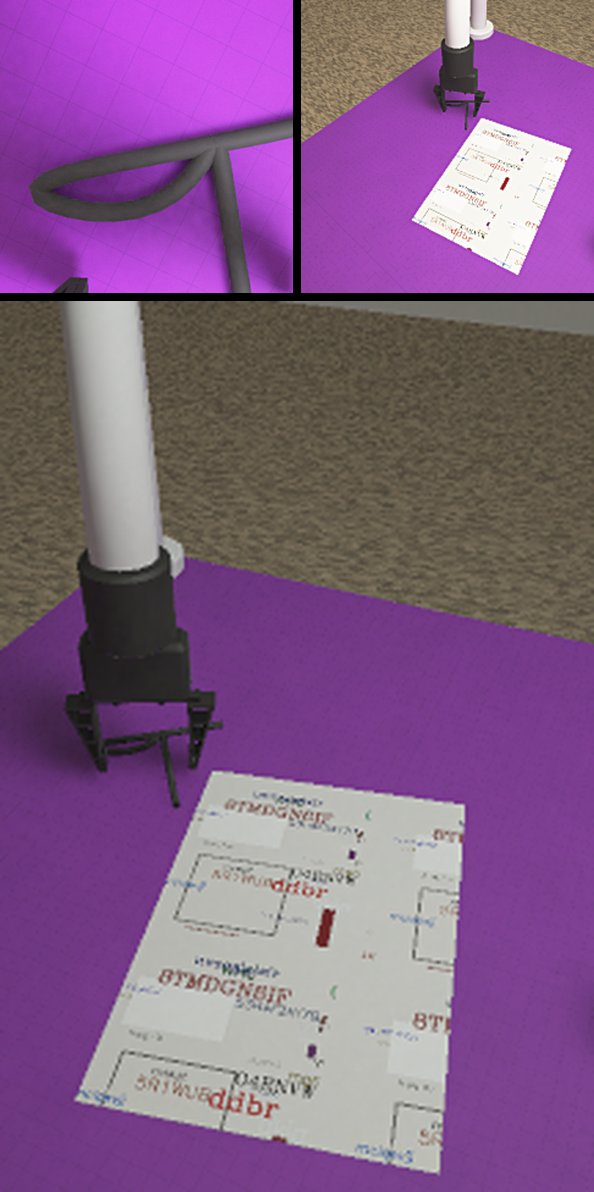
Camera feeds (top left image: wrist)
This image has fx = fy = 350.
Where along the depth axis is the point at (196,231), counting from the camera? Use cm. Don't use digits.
twelve centimetres

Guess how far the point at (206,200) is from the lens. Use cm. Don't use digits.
twelve centimetres

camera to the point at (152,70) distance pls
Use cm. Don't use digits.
eleven centimetres

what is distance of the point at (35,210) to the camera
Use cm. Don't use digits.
twelve centimetres

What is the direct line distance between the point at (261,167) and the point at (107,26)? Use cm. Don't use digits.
seven centimetres

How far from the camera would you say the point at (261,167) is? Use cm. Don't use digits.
twelve centimetres

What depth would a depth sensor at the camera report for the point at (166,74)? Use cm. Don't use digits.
eleven centimetres

